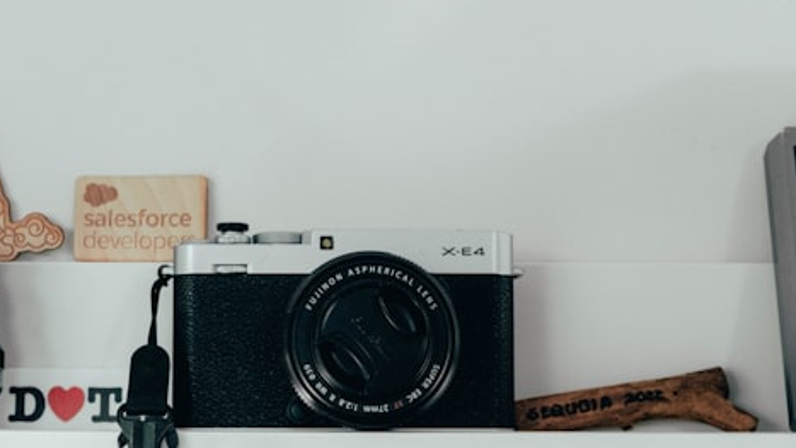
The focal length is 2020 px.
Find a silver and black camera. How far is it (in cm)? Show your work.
Location: (343, 329)
Opposite edges: (176, 333), (510, 326)
Size in pixels = sqrt((510 - 176)^2 + (333 - 326)^2) = 334 px
Real size ≈ 12.0 cm
Depth = focal length * real size / size in pixels = 2020 * 12.0 / 334 = 72.6 cm
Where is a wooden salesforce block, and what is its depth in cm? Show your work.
Location: (137, 217)
Opposite edges: (74, 225), (207, 206)
Size in pixels = sqrt((207 - 74)^2 + (225 - 206)^2) = 134 px
Real size ≈ 5.3 cm
Depth = focal length * real size / size in pixels = 2020 * 5.3 / 134 = 79.9 cm
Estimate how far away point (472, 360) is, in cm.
72.7
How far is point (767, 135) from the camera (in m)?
0.80
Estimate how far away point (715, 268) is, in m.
0.78
